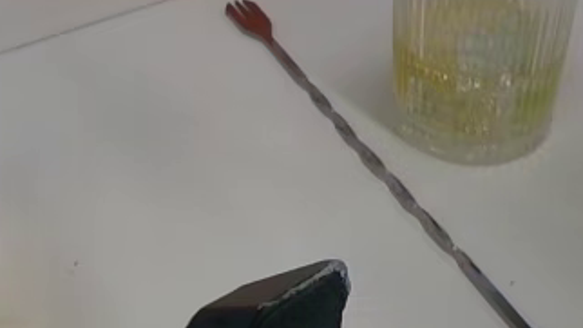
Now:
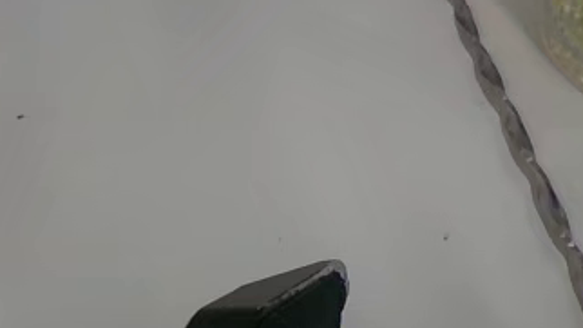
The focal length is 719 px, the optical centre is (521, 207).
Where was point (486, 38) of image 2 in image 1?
[360, 136]
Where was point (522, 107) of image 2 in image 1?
[399, 175]
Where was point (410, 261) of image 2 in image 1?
[362, 283]
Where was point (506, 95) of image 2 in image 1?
[387, 170]
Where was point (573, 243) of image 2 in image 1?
[455, 247]
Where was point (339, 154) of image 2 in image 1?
[293, 233]
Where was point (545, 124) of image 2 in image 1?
[416, 181]
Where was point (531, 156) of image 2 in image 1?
[415, 204]
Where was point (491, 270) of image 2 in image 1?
[412, 275]
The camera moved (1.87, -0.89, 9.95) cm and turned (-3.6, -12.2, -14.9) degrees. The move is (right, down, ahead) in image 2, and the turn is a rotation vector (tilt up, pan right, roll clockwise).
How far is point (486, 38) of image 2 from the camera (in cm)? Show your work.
Same point in image 1: (360, 136)
Lens distortion: small
Without the rotation = (360, 136) rotated by (3.6, 12.2, 14.9) degrees = (542, 73)
Parallax in x = 542 - 486 = 56 px
Pixels from centre = 542 - 521 = 21 px
Depth = (focal length * move right - pixels from centre * move ahead) / parallax = (719 * 1.87 - 21 * 9.95) / 56 = (1344.53 - 208.95) / 56 = 1135.58 / 56 = 20.3 cm
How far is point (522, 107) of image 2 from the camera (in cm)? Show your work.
Same point in image 1: (399, 175)
Lens distortion: small
Without the rotation = (399, 175) rotated by (3.6, 12.2, 14.9) degrees = (569, 120)
Parallax in x = 569 - 522 = 47 px
Pixels from centre = 569 - 521 = 48 px
Depth = (focal length * move right - pixels from centre * move ahead) / parallax = (719 * 1.87 - 48 * 9.95) / 47 = (1344.53 - 477.6) / 47 = 866.93 / 47 = 18.4 cm
